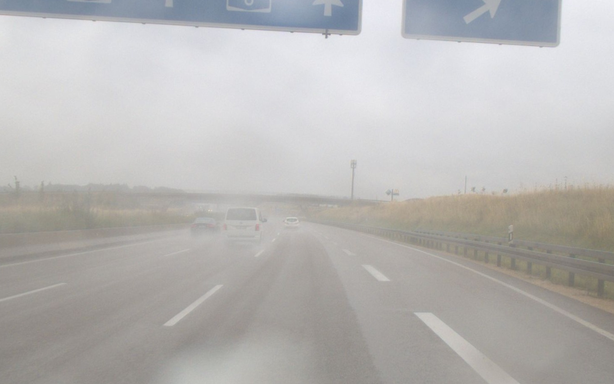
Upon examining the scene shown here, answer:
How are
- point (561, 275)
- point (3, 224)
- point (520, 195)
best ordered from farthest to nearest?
point (3, 224), point (561, 275), point (520, 195)

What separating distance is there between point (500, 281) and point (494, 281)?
0.20 m

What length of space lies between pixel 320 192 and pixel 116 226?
25.5m

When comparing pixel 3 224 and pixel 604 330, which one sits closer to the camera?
pixel 604 330

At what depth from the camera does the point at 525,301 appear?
43.4ft

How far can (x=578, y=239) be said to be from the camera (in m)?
29.3

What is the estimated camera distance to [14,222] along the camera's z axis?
2751 centimetres

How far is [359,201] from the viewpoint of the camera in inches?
702

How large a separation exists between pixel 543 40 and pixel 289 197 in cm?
710

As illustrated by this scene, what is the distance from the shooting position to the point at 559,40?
57.1ft

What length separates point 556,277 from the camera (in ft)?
63.0

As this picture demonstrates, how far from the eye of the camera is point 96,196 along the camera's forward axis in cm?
1797

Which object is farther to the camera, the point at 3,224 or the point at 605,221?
the point at 605,221

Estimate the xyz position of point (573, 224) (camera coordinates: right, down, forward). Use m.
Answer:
(11.75, 1.36, 31.56)

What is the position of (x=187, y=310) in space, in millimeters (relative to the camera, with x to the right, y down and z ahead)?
(-1917, 1819, 11682)

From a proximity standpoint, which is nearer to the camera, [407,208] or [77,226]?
[407,208]

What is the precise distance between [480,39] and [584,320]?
860 centimetres

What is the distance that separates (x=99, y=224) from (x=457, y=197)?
23.6m

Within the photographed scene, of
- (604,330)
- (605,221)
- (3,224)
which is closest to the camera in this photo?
(604,330)

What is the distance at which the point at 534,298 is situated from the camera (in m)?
13.7

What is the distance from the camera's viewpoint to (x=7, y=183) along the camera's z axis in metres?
17.7

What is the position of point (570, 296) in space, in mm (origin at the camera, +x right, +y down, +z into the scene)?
(5169, 1959, 14042)

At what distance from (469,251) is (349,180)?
56.2ft
